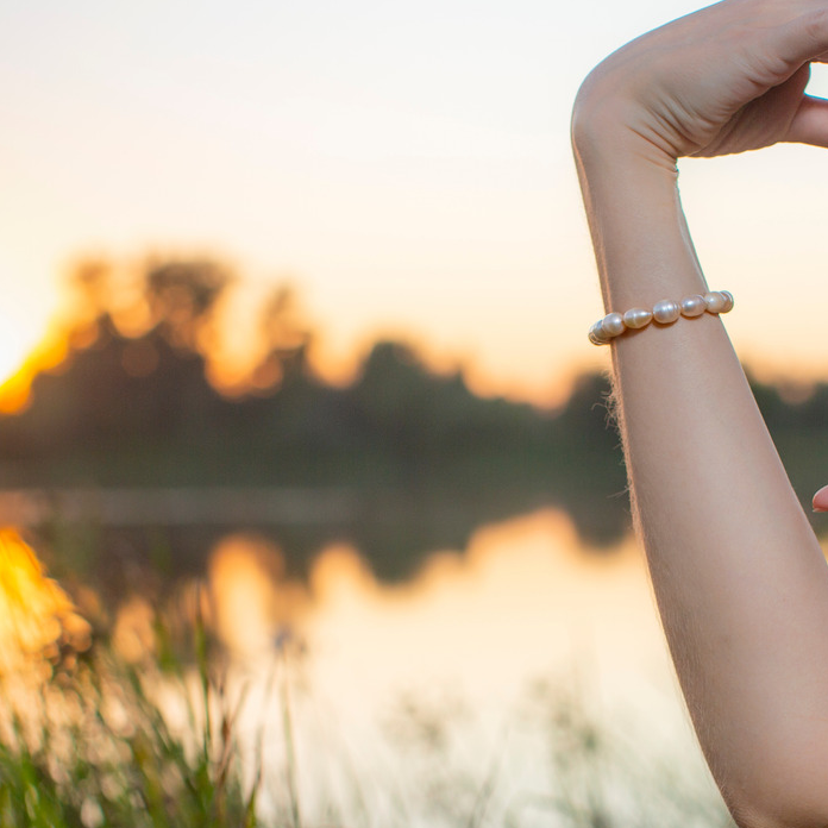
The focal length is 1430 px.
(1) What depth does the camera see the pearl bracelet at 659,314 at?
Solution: 52 cm
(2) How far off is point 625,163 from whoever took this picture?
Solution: 54 cm
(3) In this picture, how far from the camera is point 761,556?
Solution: 51 cm
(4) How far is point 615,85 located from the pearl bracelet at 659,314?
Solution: 9 cm
